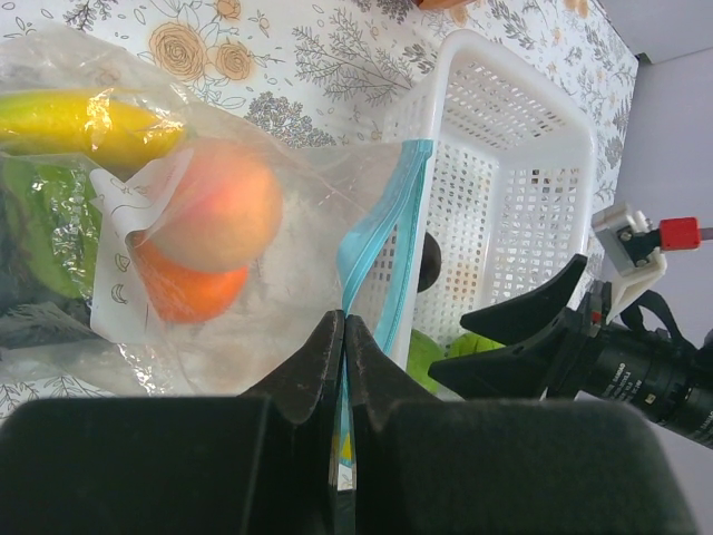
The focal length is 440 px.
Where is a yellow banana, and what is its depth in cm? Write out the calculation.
Position in the image: (123, 136)
Edge pixels: (85, 154), (96, 91)
Size in pixels = √((96 − 85)² + (154 − 91)²) = 64 px
Real size ≈ 3.4 cm
Distance = focal length × real size / size in pixels = 440 × 3.4 / 64 = 23.4 cm
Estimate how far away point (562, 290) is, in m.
0.362
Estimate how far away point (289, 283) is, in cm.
37.8
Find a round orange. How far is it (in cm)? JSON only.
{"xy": [186, 295], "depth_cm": 25.9}
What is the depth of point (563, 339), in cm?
27.3
